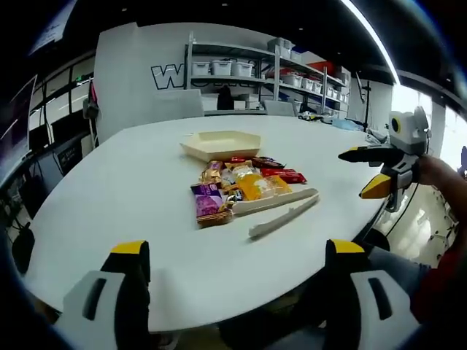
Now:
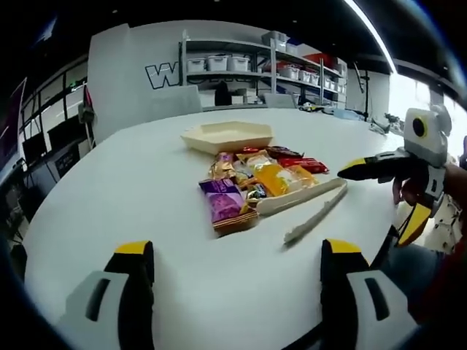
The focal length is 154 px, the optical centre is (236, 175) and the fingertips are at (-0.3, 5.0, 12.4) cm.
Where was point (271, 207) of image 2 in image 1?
[244, 209]
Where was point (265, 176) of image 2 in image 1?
[245, 183]
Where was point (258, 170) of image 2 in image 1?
[240, 179]
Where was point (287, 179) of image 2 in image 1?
[262, 187]
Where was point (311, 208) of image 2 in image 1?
[279, 212]
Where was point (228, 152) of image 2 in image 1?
[218, 161]
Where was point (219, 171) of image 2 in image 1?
[208, 177]
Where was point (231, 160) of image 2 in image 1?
[219, 168]
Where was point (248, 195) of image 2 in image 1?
[228, 198]
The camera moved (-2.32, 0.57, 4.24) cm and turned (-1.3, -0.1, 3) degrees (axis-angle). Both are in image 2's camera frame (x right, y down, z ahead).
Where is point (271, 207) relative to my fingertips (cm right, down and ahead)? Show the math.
Match in image 1: (244, 209)
Lens distortion: small
Corrected for the turn = (244, 209) rotated by (1.3, 0.1, -3) degrees = (246, 205)
Parallax in x = 246 - 271 = -25 px
Pixels from centre = 246 - 236 = 10 px
Depth = (focal length * move right - pixels from centre * move ahead) / parallax = (154 * (-2.32) - 10 * 4.24) / (-25) = (-357.28 - 42.4) / (-25) = -399.68 / (-25) = 16.0 cm
Right of the camera: about 3.8 cm
Down from the camera: about 3.5 cm
Offset = (right, down, depth) - fingertips = (3.8, 3.5, 16.0) - (-0.3, 5.0, 12.4) = (4.1, -1.5, 3.6) cm
Between the fingers? no
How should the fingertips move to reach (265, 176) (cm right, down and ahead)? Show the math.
Match in image 1: (245, 183)
Lens distortion: small
Corrected for the turn = (245, 183) rotated by (1.3, 0.1, -3) degrees = (246, 179)
Parallax in x = 246 - 265 = -19 px
Pixels from centre = 246 - 236 = 10 px
Depth = (focal length * move right - pixels from centre * move ahead) / parallax = (154 * (-2.32) - 10 * 4.24) / (-19) = (-357.28 - 42.4) / (-19) = -399.68 / (-19) = 21.0 cm
Right of the camera = (x - centre x) * depth / focal length = (265 - 236) * 21.0 / 154 = 4.0 cm
Down from the camera = (y - centre y) * depth / focal length = (176 - 175) * 21.0 / 154 = 0.1 cm
Offset = (right, down, depth) - fingertips = (4.0, 0.1, 21.0) - (-0.3, 5.0, 12.4) = (4.3, -4.9, 8.6) cm
Between the fingers? no
